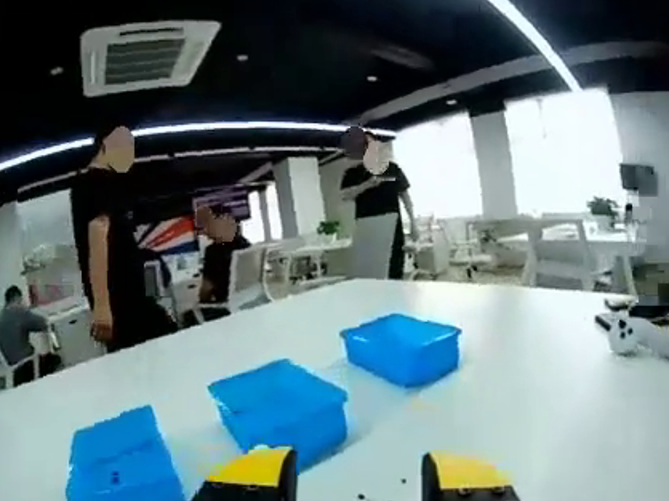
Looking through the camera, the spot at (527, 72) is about 3.11 m away.
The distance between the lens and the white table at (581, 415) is 0.27 m.
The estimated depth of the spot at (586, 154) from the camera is 3.45 m.
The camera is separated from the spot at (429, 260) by 4.63 m.
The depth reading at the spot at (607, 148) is 3.20 m.
